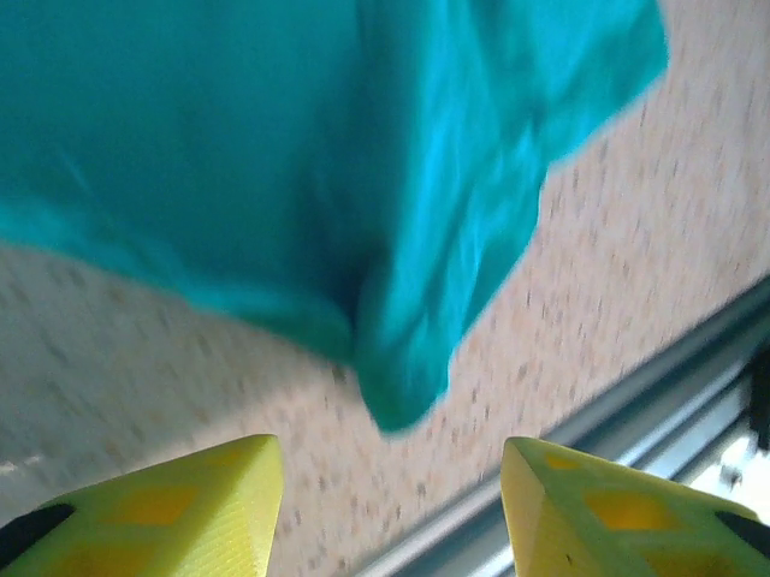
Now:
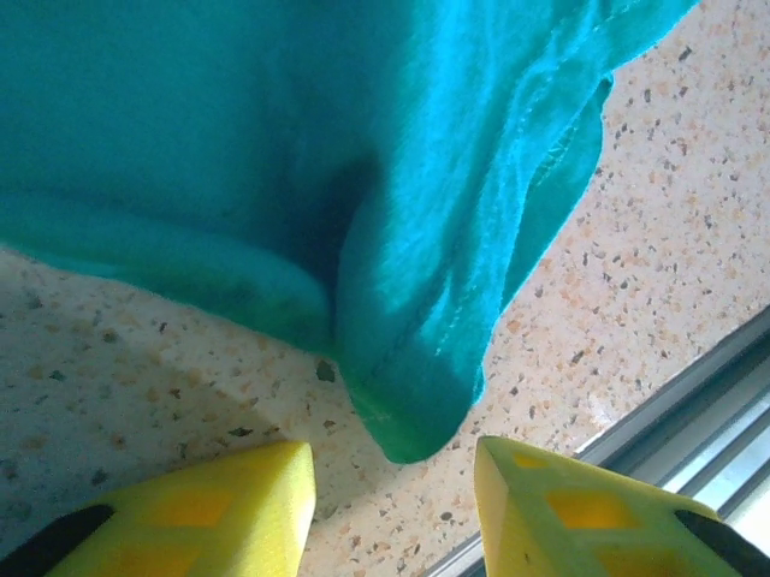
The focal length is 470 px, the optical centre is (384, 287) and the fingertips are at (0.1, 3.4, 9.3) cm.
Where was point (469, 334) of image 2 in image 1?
[440, 352]
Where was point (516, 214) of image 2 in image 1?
[473, 272]
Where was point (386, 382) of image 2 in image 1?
[387, 384]
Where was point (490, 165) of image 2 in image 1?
[458, 241]
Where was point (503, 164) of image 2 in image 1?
[467, 239]
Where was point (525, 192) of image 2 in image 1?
[480, 257]
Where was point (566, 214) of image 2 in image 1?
[512, 268]
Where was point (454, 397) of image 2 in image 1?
[428, 396]
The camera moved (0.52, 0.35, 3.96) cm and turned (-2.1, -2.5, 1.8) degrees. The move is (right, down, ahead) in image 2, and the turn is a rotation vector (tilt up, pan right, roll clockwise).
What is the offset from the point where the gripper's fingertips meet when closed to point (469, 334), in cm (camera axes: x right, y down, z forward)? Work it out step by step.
Match in image 1: (440, 352)
Lens distortion: small
Without the rotation = (440, 352) rotated by (2.1, 2.5, -1.8) degrees = (462, 333)
Shift in x = 462 - 469 = -7 px, too small to triangulate
Depth: about 8.5 cm
Right of the camera = (x - centre x) * depth / focal length = (469 - 384) * 8.5 / 470 = 1.5 cm
Down from the camera = (y - centre y) * depth / focal length = (334 - 287) * 8.5 / 470 = 0.8 cm
Offset = (right, down, depth) - fingertips = (1.5, 0.8, 8.5) - (0.1, 3.4, 9.3) = (1.4, -2.6, -0.8) cm
If I closed now, would that point be between the fingertips? no
